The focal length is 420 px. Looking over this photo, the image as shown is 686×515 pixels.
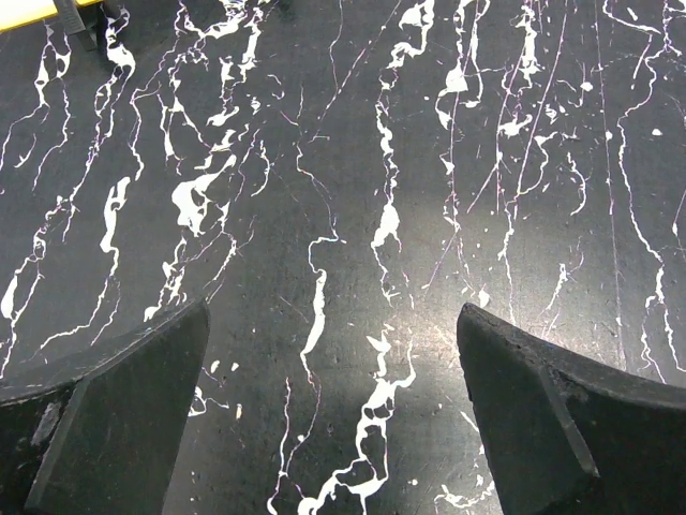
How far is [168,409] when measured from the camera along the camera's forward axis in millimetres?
116

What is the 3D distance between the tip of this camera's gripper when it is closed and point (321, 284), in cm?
9.4

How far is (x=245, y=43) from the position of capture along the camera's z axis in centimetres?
30.0

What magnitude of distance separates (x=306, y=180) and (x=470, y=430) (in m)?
0.169

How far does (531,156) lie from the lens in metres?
0.251

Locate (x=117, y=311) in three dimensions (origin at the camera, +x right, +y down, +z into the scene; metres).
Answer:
(-0.132, 0.031, 0.252)

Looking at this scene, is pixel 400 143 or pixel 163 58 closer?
pixel 400 143

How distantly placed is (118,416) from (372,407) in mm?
152

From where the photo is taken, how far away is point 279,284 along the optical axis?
0.805 ft

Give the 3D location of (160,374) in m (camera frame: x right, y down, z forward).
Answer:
(-0.046, 0.030, 0.111)

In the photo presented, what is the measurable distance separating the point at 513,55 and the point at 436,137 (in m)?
0.080

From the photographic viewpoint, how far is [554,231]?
236 mm

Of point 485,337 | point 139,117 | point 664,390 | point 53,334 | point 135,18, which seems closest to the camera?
point 664,390

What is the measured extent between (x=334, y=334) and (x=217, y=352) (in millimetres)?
68

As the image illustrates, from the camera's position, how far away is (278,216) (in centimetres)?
25.8

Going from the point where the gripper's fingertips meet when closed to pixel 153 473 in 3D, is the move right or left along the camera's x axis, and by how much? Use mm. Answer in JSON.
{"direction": "left", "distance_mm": 45}

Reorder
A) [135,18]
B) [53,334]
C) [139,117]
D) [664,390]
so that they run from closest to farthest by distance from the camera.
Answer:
[664,390] < [53,334] < [139,117] < [135,18]

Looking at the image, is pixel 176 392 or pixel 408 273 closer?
pixel 176 392

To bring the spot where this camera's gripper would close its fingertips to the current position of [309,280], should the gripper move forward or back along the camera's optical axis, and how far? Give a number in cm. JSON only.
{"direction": "forward", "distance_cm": 9.5}

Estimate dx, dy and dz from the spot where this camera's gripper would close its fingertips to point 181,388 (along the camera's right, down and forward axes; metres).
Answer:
(-0.044, 0.020, -0.023)

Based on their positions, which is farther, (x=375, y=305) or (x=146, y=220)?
(x=146, y=220)

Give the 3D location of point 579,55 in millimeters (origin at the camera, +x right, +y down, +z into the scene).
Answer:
(157, -132, 267)

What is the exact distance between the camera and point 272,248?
252 mm

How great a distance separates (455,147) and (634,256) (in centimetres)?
11.6

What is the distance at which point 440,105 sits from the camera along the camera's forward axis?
10.54 inches

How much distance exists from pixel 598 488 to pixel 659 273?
0.666 feet

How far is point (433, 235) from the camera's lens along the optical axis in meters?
0.243
